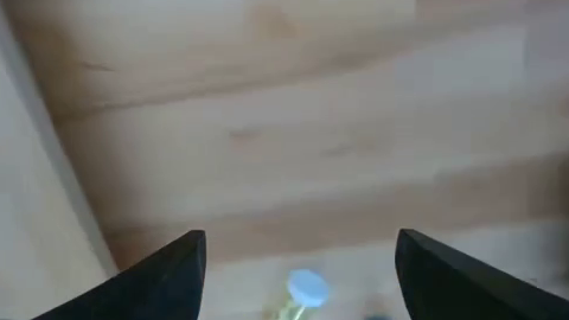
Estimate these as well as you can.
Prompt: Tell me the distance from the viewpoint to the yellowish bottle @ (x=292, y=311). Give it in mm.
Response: approximately 275 millimeters

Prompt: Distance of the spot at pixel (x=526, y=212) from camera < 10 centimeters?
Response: no

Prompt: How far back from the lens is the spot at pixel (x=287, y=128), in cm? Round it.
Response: approximately 23 centimeters

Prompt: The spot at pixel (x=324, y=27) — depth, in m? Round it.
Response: approximately 0.21 meters

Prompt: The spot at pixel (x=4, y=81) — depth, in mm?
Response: approximately 176 millimeters

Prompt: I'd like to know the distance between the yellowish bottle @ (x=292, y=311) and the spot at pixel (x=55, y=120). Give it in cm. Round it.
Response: approximately 20 centimeters

